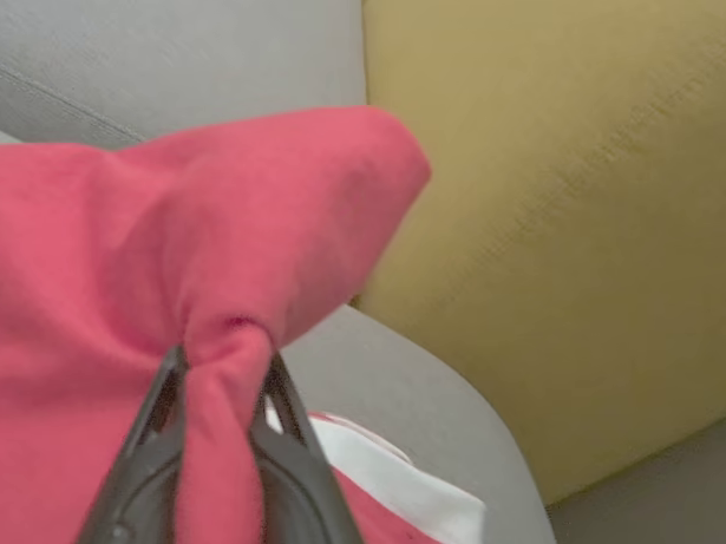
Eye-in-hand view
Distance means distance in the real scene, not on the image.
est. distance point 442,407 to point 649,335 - 20 cm
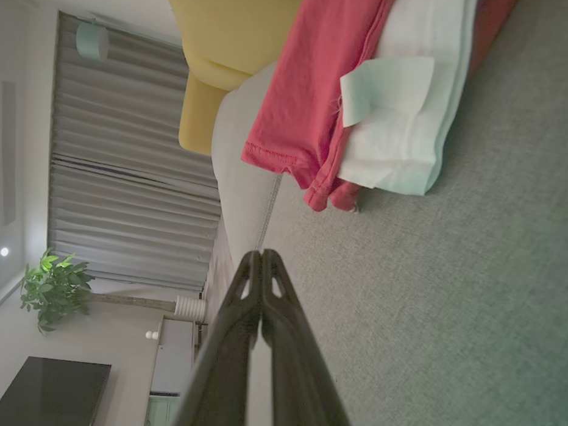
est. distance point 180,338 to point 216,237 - 139 cm
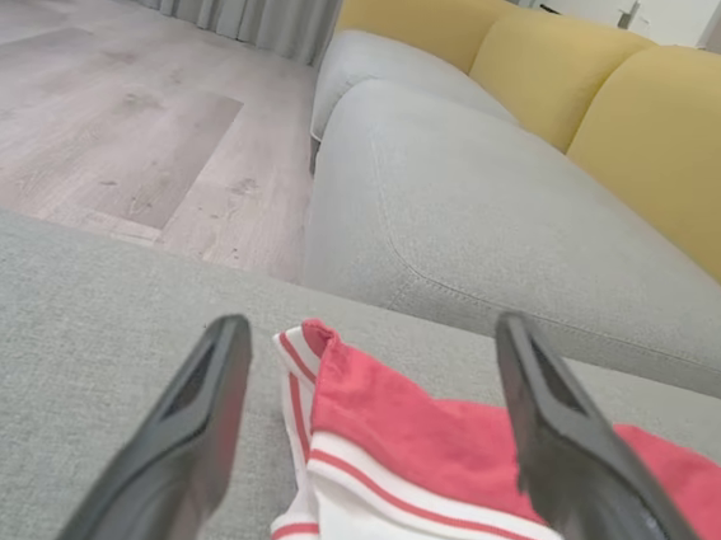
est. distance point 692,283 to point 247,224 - 89 cm
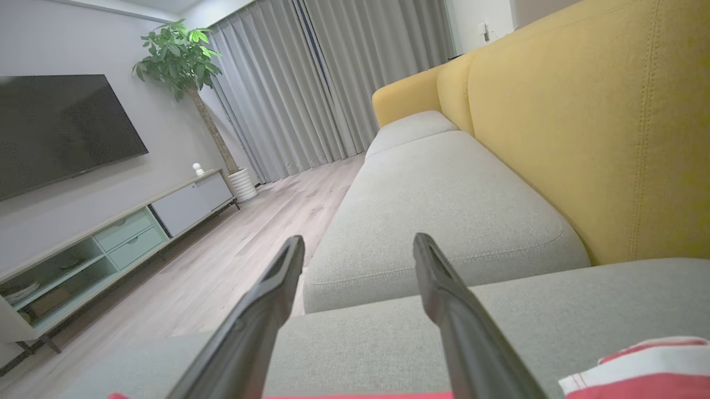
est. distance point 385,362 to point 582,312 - 22 cm
